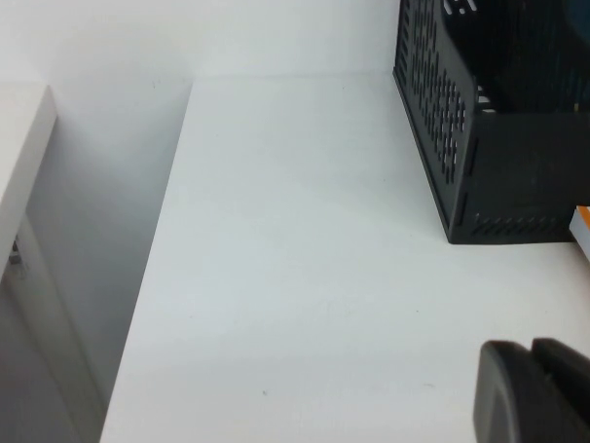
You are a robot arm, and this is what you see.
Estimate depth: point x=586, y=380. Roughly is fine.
Approx. 93 mm

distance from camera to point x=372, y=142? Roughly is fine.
Approx. 493 mm

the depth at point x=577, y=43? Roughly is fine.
Approx. 412 mm

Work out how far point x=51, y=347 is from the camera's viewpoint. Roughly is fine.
Approx. 725 mm

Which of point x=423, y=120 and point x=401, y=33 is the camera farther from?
Point x=401, y=33

